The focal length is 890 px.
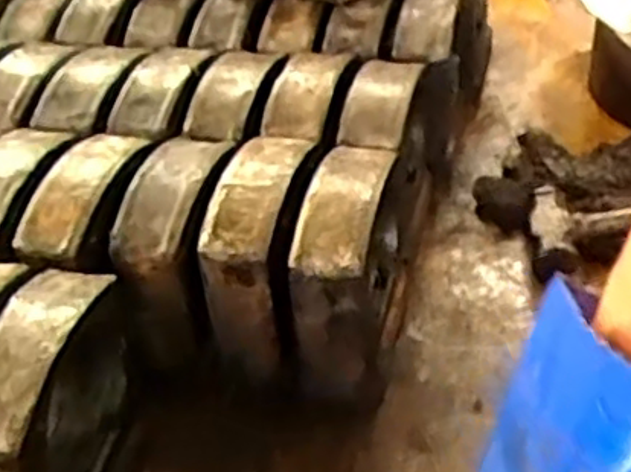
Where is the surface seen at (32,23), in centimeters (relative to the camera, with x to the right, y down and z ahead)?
(-33.4, -25.2, 105.1)

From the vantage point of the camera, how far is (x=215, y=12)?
1.038 m

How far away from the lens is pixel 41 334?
0.648m

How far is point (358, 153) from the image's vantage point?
79.7cm

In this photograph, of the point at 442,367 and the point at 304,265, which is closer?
the point at 304,265

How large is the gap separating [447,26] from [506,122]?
0.703 feet

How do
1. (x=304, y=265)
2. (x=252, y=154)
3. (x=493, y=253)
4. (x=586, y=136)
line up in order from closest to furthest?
(x=304, y=265) < (x=252, y=154) < (x=493, y=253) < (x=586, y=136)

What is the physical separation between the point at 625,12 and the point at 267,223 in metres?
0.518

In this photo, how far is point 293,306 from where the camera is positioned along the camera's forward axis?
29.15 inches

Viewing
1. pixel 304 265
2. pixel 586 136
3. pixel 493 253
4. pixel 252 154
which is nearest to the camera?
pixel 304 265

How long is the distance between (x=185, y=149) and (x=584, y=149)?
51.8 centimetres

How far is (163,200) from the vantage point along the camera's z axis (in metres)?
0.760

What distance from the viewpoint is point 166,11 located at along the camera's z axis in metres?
1.041

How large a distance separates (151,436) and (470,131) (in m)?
0.567

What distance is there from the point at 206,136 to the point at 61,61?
8.98 inches

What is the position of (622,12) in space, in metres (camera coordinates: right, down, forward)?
(0.346, -0.251, 0.977)

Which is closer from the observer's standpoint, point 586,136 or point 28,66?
point 28,66

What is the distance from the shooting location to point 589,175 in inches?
38.72

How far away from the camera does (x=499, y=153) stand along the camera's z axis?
109.6 centimetres

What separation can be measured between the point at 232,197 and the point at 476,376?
0.274 metres

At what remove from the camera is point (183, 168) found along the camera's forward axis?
0.786m

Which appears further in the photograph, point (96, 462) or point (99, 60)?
point (99, 60)

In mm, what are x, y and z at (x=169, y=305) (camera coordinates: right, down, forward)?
(-123, 58, 769)
